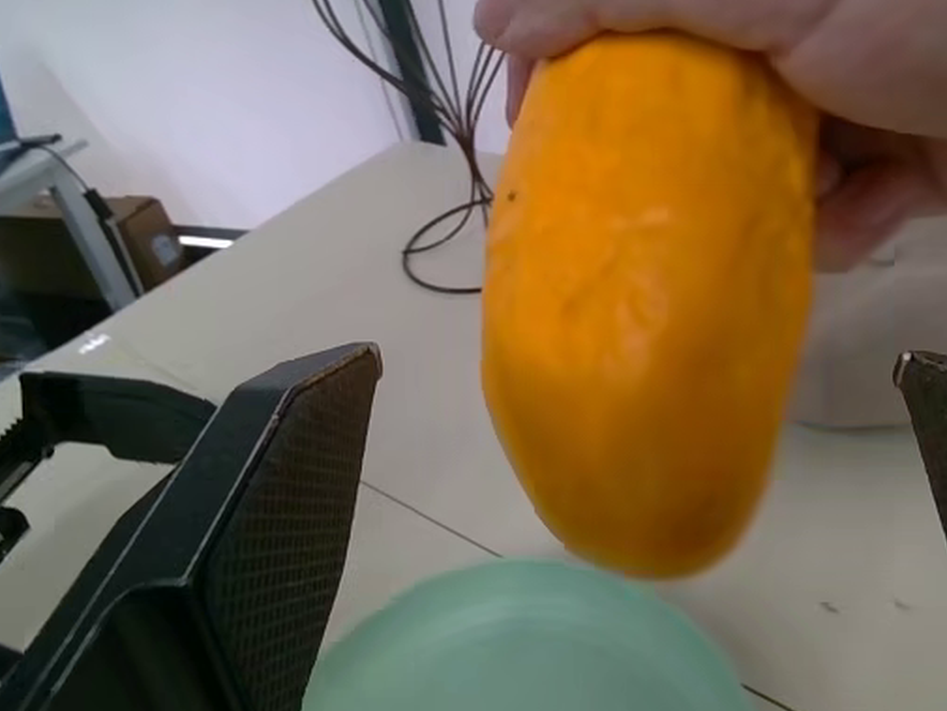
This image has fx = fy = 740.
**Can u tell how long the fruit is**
7.7cm

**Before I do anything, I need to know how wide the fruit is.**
4.7cm

